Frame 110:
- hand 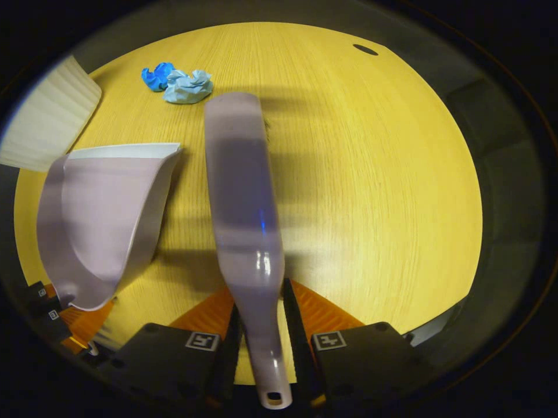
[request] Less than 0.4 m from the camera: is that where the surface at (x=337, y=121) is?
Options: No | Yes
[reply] Yes
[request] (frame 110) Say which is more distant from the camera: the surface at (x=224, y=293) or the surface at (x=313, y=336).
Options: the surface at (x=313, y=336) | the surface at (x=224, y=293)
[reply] the surface at (x=224, y=293)
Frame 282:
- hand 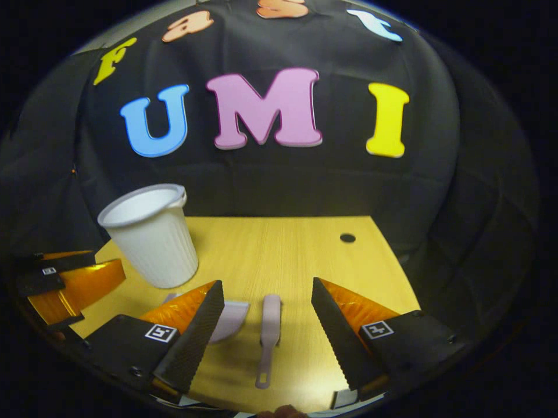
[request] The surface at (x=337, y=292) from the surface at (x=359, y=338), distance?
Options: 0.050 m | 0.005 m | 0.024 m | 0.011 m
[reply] 0.050 m
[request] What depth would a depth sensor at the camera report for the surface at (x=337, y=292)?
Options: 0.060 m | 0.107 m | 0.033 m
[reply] 0.107 m
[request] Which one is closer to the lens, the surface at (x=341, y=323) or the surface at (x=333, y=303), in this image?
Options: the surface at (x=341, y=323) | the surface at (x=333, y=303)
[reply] the surface at (x=341, y=323)
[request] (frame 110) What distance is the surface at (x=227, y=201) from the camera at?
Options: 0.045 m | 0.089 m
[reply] 0.089 m
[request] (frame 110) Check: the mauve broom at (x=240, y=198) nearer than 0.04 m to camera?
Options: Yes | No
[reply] No
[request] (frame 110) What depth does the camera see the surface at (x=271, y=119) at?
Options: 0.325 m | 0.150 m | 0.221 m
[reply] 0.150 m
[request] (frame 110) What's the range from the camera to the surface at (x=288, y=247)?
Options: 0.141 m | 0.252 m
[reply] 0.141 m
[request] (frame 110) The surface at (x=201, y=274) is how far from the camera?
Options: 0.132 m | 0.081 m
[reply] 0.132 m
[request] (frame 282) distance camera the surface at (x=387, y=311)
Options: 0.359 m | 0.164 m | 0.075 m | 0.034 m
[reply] 0.075 m
